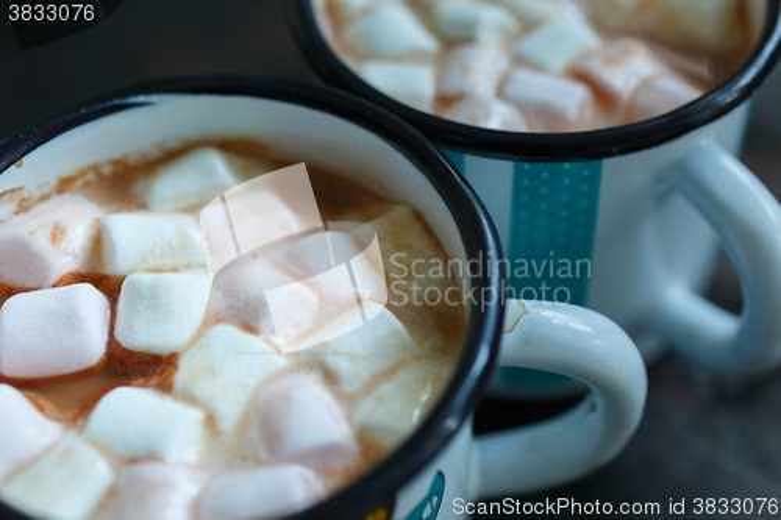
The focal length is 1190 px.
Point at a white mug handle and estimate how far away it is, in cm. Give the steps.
Position in the image: (575, 427)
Edges: (514, 494), (605, 317)
Span in the image = √((605 - 514)² + (494 - 317)²) = 199 px
Physical span ≈ 3.1 cm
Depth = focal length × physical span / span in the image = 1190 × 3.1 / 199 = 18.5 cm
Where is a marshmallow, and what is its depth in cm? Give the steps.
Position in the image: (194, 178)
Edges: (136, 192), (269, 166)
Span in the image = √((269 - 136)² + (192 - 166)²) = 136 px
Physical span ≈ 2.2 cm
Depth = focal length × physical span / span in the image = 1190 × 2.2 / 136 = 19.2 cm
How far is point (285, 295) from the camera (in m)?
0.177
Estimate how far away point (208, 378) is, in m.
0.168
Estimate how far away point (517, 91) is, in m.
0.223
